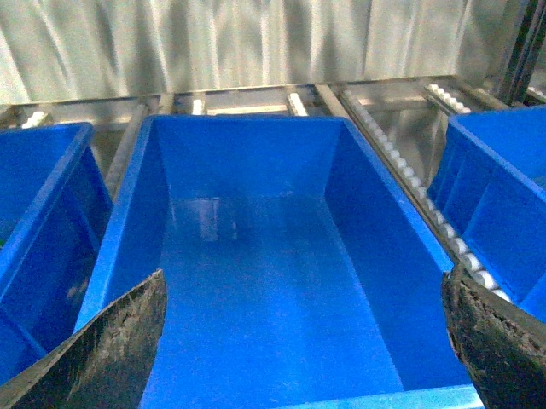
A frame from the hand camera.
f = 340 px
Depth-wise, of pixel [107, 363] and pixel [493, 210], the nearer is pixel [107, 363].
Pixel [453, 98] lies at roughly 1.009 m from the camera.
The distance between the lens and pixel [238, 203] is 0.675 m.
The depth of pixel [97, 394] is 0.071 m.
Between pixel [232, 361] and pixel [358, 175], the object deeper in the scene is pixel [358, 175].
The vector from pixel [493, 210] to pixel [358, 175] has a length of 0.213 m.
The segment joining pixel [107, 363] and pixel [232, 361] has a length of 0.384 m.
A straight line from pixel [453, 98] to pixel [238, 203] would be 0.764 m long.
